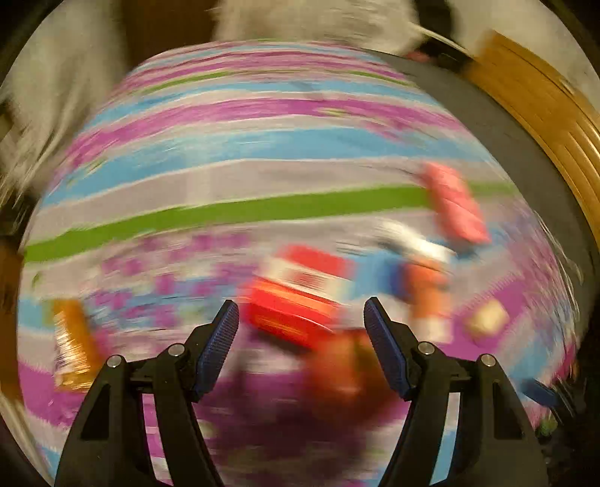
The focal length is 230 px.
What is the depth value of the spot at column 218, row 221, in cm?
=> approx. 19.3 centimetres
Determine whether the spot at column 354, row 268 or the spot at column 293, row 369 is closer to the camera.
=> the spot at column 293, row 369
Measured from the camera, is the spot at column 453, row 343 farther than the spot at column 375, row 139? True or false?
=> false
